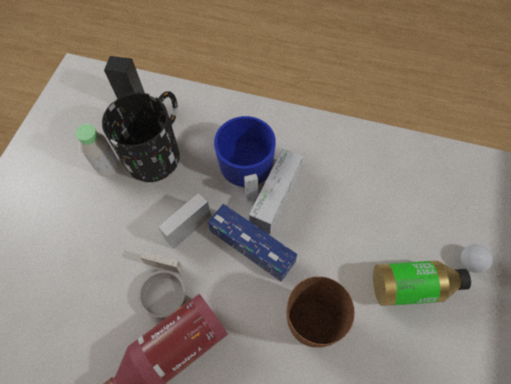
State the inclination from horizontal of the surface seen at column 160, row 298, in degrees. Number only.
0

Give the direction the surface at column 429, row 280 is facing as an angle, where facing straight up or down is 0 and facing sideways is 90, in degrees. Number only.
10

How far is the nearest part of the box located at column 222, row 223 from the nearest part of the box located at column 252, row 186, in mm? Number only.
38

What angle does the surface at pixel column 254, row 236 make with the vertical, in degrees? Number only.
90

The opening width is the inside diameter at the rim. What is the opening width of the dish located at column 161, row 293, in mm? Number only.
62

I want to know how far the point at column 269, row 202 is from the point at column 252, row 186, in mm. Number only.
37

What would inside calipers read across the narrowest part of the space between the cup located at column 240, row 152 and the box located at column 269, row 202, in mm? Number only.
6

